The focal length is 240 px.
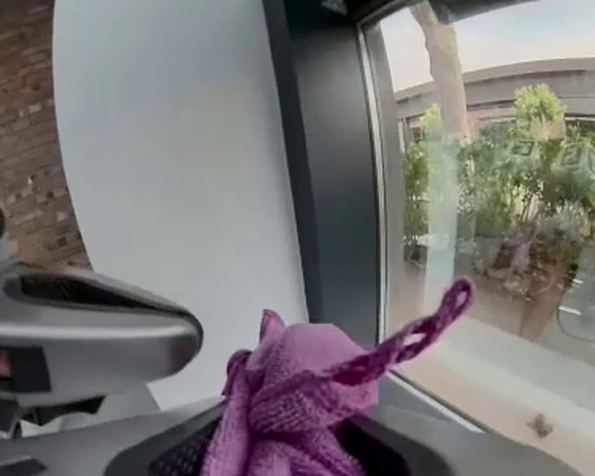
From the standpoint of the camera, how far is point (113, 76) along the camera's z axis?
7.65 inches

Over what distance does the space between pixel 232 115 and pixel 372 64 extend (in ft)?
0.694

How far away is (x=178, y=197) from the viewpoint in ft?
0.815

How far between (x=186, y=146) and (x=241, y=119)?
73 mm

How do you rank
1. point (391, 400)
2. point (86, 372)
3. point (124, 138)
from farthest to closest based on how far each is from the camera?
1. point (391, 400)
2. point (124, 138)
3. point (86, 372)

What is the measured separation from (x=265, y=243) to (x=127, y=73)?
25.5 centimetres

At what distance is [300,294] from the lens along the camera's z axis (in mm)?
342

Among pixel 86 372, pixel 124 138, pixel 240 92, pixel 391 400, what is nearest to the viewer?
pixel 86 372

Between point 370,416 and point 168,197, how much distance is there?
264 mm

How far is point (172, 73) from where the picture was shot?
227 millimetres

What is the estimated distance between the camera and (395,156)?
0.336m

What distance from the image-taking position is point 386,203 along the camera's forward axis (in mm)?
351

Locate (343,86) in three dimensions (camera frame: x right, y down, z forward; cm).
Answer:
(5.9, -19.4, 28.6)

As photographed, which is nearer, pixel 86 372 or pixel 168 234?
pixel 86 372

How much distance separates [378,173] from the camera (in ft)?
1.096

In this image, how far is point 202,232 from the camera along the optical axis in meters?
0.265

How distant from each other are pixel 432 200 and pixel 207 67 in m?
0.334

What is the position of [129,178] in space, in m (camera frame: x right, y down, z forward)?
(-0.174, -0.067, 0.219)

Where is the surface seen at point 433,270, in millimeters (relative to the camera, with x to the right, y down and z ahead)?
(207, 44, 335)

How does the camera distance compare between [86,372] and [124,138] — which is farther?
[124,138]

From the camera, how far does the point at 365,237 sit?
1.103 ft

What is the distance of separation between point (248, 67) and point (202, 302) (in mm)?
294
